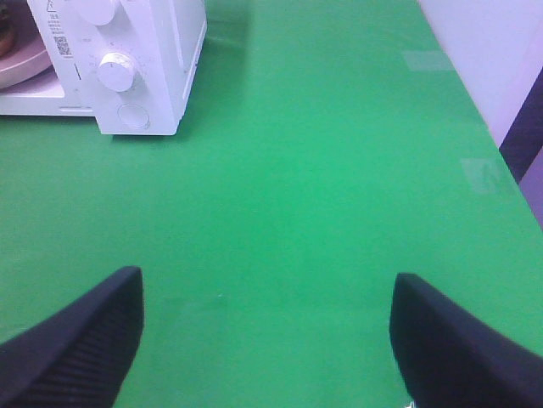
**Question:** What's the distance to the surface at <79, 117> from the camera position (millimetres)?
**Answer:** About 565 mm.

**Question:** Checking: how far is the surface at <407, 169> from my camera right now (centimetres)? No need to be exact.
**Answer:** About 50 cm.

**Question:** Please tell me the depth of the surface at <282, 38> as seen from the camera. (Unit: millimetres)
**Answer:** About 707 mm.

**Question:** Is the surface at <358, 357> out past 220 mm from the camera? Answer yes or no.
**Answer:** Yes.

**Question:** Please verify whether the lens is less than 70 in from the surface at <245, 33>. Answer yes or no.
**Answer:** Yes.

